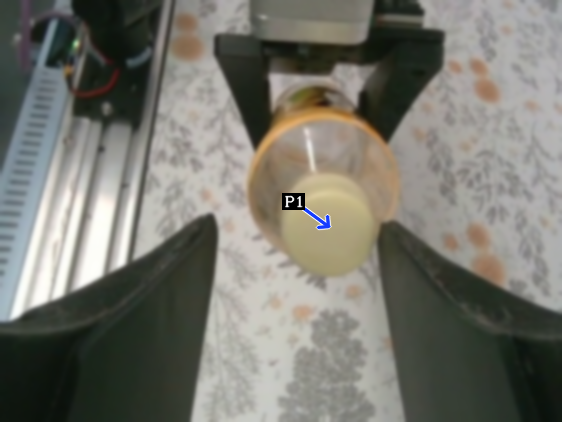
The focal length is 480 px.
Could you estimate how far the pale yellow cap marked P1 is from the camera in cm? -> 14.6 centimetres
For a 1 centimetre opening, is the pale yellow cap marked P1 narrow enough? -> no
